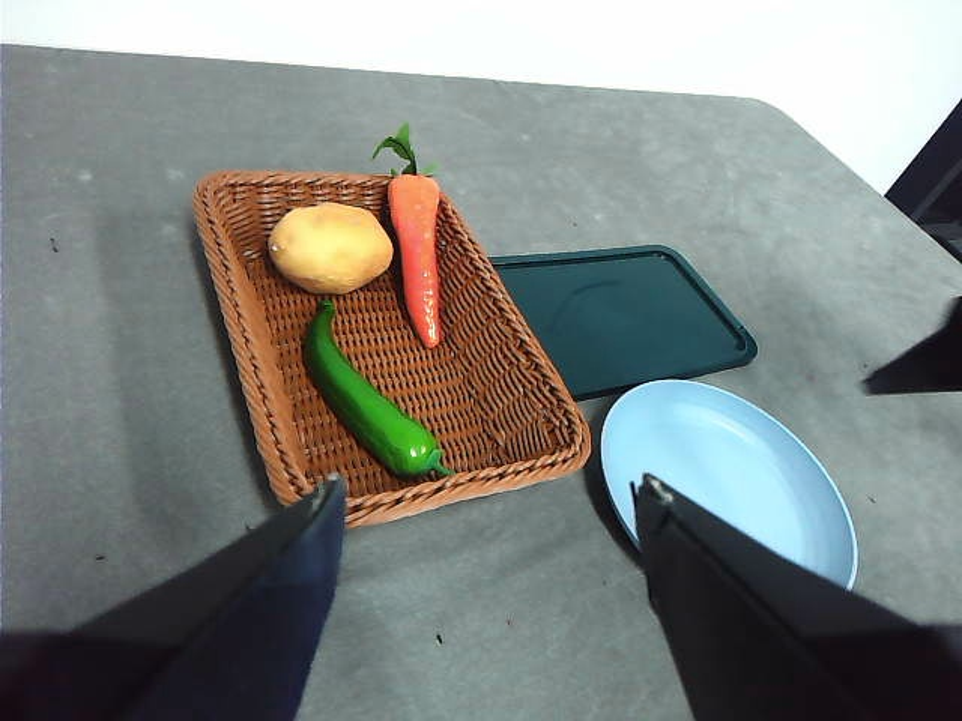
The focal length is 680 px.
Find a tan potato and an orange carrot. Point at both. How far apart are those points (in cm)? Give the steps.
Tan potato: pixel (332, 248), depth ≈ 46.3 cm
Orange carrot: pixel (418, 256), depth ≈ 50.5 cm
Difference across the image ≈ 5.3 cm
Depth difference = 50.5 − 46.3 = 4.2 cm
Total distance = √(difference across the image² + depth difference²) = √(5.3² + 4.2²) = 6.8 cm
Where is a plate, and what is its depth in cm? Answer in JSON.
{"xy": [729, 473], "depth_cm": 52.6}
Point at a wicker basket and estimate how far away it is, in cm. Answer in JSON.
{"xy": [248, 377], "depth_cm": 37.6}
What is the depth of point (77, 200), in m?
0.505
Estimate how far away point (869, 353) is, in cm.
70.9
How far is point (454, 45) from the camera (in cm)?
80.9
